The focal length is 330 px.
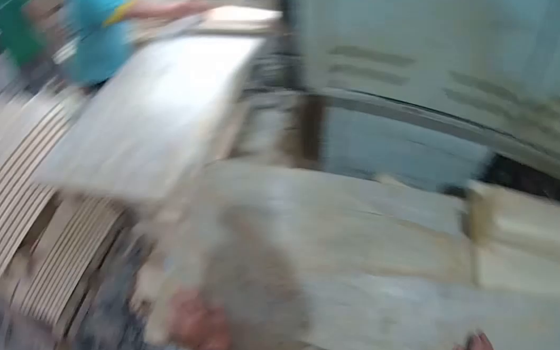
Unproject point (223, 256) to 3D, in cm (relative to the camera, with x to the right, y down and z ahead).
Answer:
(-12.0, 17.3, 67.5)

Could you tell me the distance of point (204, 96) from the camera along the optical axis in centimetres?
97.6

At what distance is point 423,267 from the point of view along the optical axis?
2.095ft

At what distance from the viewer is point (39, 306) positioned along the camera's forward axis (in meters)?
1.118

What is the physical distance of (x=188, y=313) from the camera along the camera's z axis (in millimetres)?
572

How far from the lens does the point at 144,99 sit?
1.024 metres

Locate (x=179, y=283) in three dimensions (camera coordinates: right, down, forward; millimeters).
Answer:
(-206, 219, 615)

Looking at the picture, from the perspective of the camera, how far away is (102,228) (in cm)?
136.0

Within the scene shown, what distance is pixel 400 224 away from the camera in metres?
0.716

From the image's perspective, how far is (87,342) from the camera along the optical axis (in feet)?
4.146

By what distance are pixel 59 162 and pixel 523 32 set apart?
56.37 inches

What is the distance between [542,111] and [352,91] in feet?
1.548

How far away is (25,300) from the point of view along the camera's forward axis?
1031mm

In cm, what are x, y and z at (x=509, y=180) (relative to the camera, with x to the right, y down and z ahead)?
(68.2, -1.1, 79.4)
